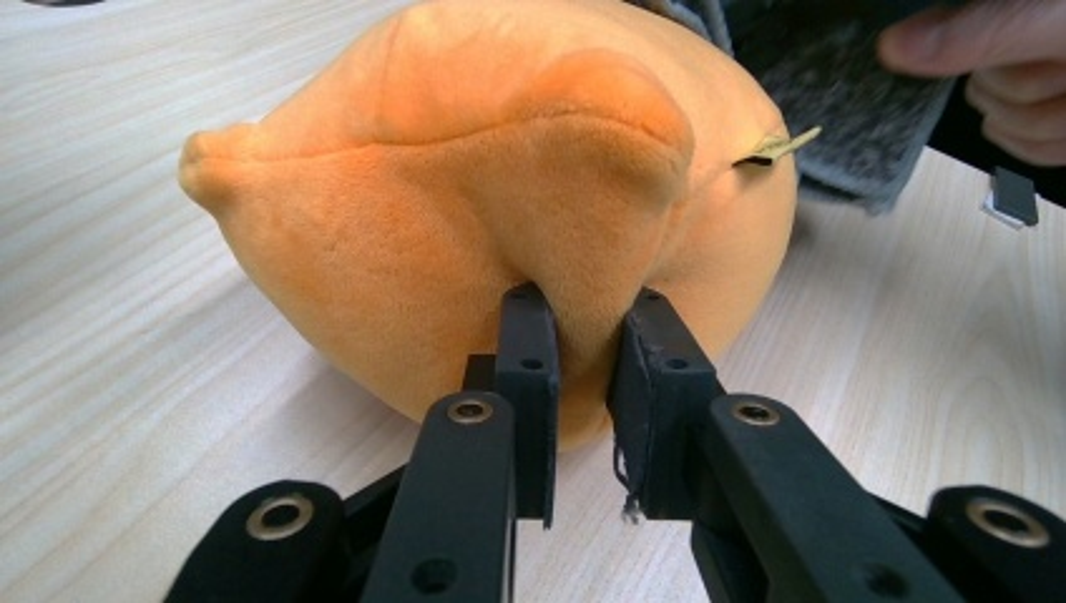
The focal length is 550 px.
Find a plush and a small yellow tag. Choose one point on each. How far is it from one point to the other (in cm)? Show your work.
Plush: pixel (504, 152), depth ≈ 9.0 cm
Small yellow tag: pixel (775, 146), depth ≈ 11.9 cm
Offset across the image ≈ 5.9 cm
Depth offset = 11.9 - 9.0 = 2.9 cm
Straight-line distance = √(offset across the image² + depth offset²) = √(5.9² + 2.9²) = 6.6 cm
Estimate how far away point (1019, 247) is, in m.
0.267
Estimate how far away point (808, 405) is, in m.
0.188
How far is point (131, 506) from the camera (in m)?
0.136
